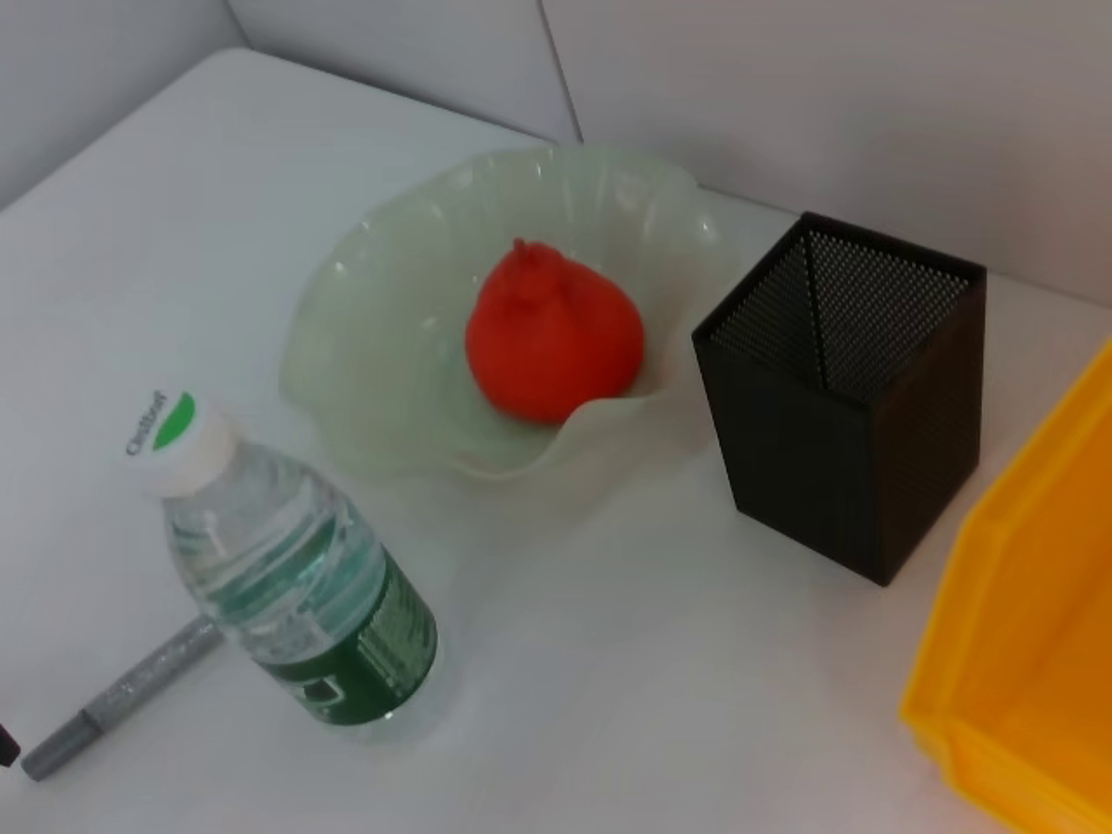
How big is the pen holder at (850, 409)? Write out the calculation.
Real size ≈ 12.6 cm
Edges: (769, 525), (916, 245)
Size in the image = √((916 − 769)² + (525 − 245)²) = 316 px
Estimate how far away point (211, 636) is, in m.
0.47
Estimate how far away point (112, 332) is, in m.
0.65
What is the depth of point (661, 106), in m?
0.56
